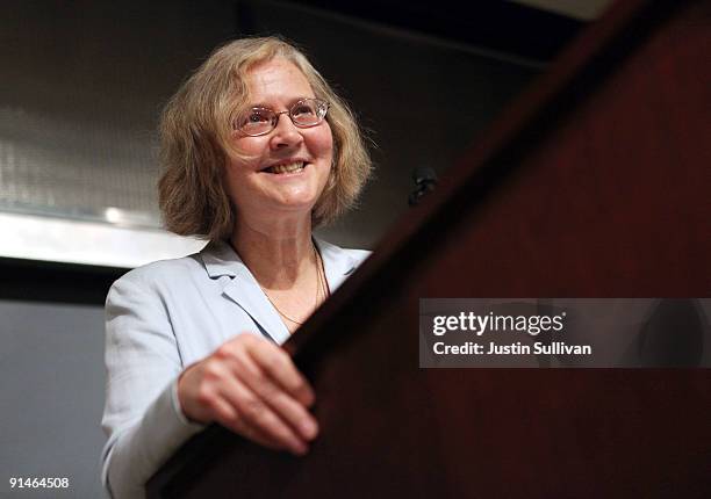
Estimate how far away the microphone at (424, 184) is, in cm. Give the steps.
Edge pixels: (421, 167), (415, 205)
Actual size across the view ≈ 4.0 cm
Apparent size = √((421 - 415)² + (205 - 167)²) = 38 px
Focal length ≈ 2250 px
Depth = focal length × actual size / apparent size = 2250 × 4.0 / 38 = 236.8 cm
